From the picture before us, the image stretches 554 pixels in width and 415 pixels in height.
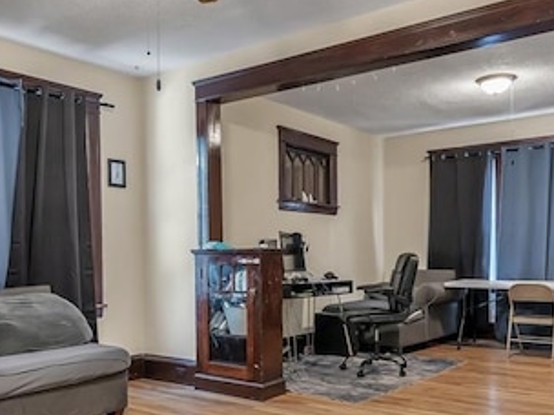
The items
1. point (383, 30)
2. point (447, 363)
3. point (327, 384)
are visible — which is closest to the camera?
point (383, 30)

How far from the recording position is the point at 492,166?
6775mm

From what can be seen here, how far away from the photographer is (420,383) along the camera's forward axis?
446cm

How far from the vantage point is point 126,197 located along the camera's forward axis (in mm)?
4855

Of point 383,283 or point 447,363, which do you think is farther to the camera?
point 383,283

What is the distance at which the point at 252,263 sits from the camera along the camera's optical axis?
4.18m

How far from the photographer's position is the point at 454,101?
5923 mm

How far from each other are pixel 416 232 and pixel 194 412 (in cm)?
451

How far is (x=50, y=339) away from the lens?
3.43 m

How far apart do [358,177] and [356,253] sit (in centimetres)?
98

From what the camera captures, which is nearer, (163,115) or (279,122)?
(163,115)

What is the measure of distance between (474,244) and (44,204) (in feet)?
16.0

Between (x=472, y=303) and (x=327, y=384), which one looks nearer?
(x=327, y=384)

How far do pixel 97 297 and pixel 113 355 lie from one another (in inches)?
41.1

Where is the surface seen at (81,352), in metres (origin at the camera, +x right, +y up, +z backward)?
(-1.18, -0.88, -3.36)

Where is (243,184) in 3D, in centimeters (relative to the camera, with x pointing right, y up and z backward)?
(-33, 20, -557)

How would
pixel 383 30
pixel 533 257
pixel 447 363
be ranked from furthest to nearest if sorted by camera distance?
pixel 533 257, pixel 447 363, pixel 383 30

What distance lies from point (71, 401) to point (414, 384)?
259cm

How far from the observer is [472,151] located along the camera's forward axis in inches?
271

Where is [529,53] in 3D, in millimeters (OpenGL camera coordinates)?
(1985, 1191, -4567)

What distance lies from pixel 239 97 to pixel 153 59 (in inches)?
29.4

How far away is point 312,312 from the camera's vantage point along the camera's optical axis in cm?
611

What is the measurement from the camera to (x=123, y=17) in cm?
383
